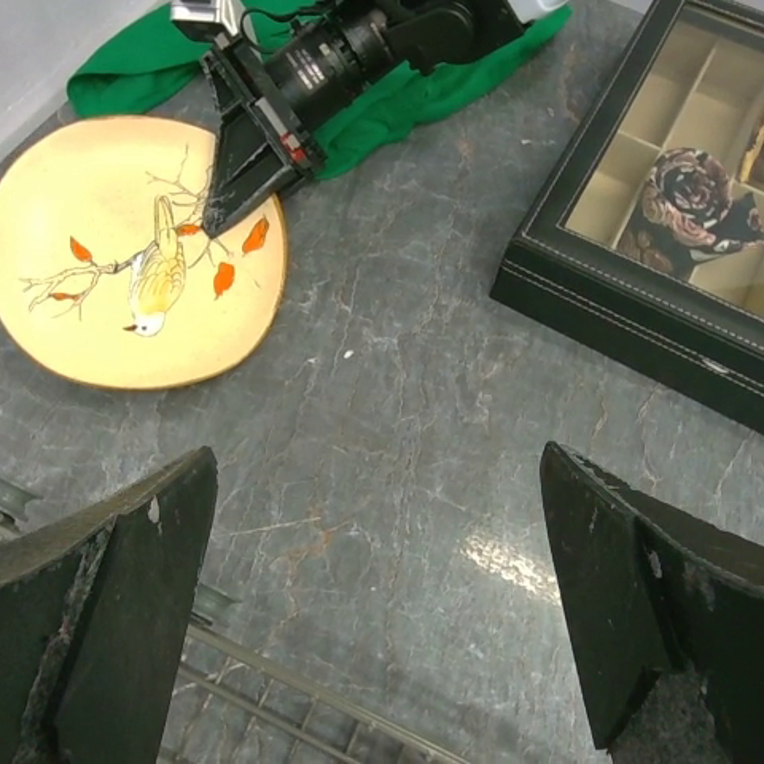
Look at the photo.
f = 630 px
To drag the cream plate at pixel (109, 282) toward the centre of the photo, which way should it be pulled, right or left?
Right.
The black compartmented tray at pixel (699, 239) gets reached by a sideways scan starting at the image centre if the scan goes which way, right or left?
Right.
